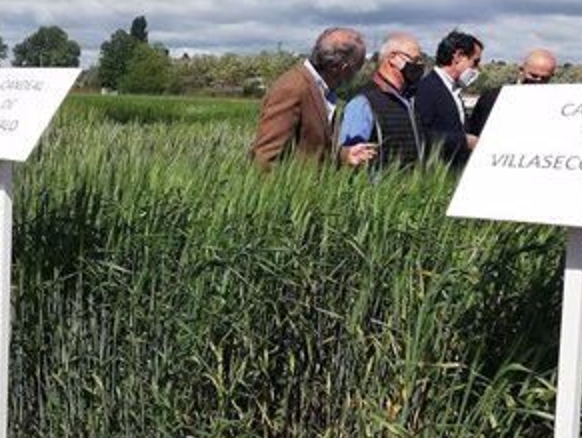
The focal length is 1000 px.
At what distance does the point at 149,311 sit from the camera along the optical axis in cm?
280

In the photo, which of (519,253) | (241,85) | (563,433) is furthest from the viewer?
(241,85)

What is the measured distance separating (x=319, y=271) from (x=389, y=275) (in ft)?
0.65

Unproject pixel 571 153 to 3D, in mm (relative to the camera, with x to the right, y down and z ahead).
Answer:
(510, -123, 1954)

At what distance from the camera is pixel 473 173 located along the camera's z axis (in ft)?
6.79

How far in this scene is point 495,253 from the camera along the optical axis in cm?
254

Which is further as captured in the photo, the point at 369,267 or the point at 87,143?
the point at 87,143

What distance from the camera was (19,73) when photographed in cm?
314

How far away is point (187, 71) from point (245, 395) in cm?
6137

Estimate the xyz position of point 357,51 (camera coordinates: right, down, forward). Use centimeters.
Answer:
(29, -75, 456)

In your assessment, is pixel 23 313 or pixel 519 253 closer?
pixel 519 253

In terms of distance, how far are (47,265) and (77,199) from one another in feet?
0.76

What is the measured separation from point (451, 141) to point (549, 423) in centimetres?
282

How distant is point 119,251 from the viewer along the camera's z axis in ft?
9.29

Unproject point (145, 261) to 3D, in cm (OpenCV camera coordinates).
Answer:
(-41, 12, 279)

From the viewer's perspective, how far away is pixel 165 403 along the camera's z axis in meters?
2.68

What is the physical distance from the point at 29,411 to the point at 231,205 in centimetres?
98

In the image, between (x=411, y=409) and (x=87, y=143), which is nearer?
(x=411, y=409)

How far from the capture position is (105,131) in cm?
584

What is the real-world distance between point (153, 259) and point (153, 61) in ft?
179

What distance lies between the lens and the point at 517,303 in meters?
2.48

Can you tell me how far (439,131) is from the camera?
5093 mm

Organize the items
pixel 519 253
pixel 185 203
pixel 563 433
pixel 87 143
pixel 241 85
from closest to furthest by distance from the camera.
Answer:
pixel 563 433, pixel 519 253, pixel 185 203, pixel 87 143, pixel 241 85
